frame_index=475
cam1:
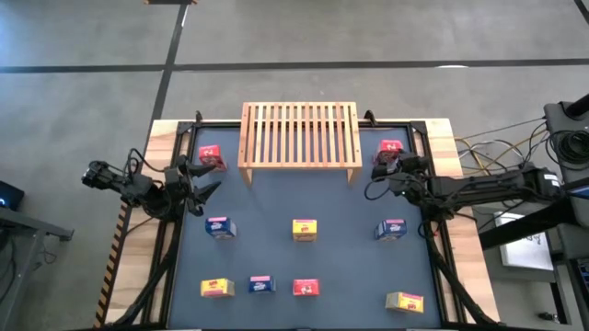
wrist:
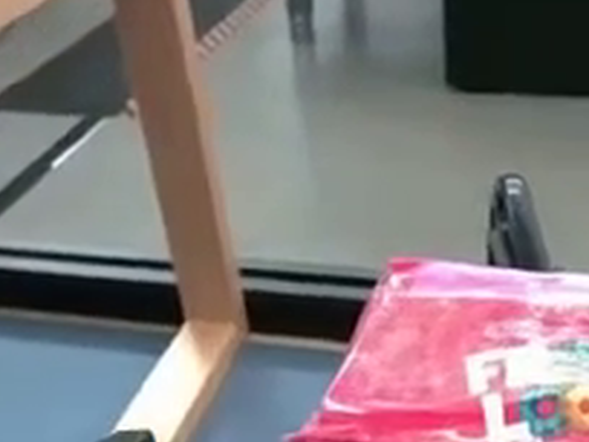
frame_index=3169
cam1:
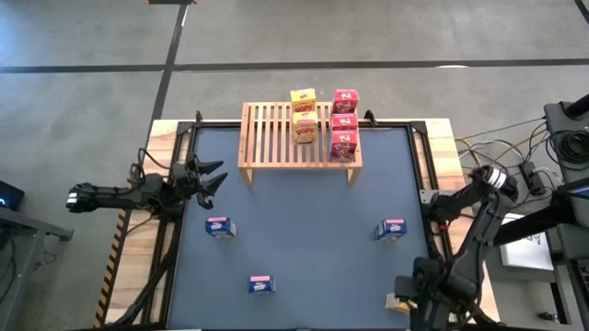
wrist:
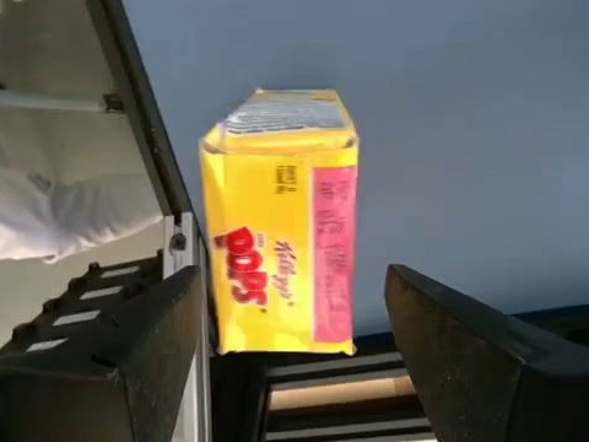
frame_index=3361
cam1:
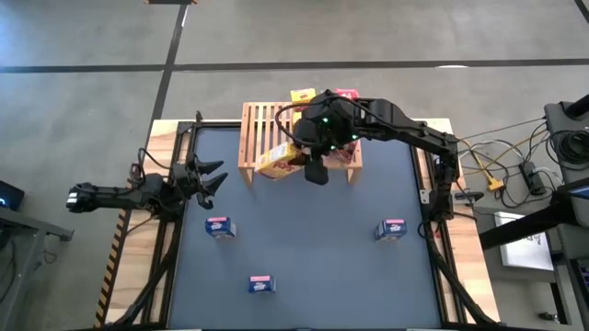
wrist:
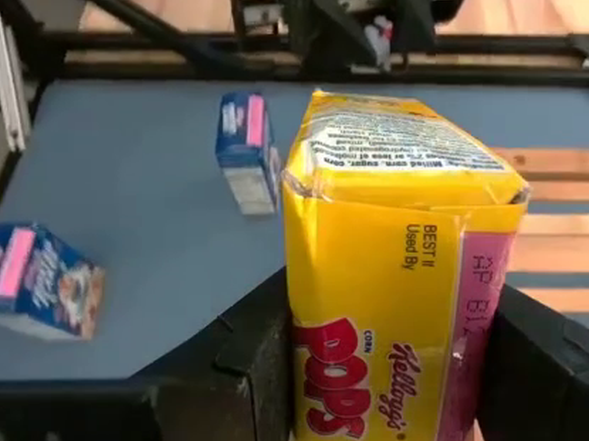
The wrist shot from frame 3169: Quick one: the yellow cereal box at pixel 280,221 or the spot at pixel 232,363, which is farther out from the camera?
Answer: spot at pixel 232,363
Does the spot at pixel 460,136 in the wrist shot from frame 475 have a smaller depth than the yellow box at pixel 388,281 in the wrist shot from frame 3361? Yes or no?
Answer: No
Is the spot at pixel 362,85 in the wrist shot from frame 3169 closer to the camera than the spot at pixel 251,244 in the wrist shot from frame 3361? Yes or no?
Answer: Yes
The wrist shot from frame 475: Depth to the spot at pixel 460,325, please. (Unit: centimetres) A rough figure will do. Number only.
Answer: 13
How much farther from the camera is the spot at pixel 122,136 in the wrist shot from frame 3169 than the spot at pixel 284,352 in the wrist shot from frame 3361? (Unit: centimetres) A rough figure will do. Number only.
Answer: 95
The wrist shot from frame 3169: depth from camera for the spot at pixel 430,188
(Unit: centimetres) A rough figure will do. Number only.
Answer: 23
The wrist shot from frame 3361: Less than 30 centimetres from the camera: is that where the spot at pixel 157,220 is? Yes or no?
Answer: No
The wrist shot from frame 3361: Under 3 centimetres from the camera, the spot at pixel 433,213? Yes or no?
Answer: No
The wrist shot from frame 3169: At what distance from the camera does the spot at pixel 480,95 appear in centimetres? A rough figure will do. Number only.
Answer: 21
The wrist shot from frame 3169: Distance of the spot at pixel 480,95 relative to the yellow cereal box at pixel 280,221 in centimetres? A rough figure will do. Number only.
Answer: 16
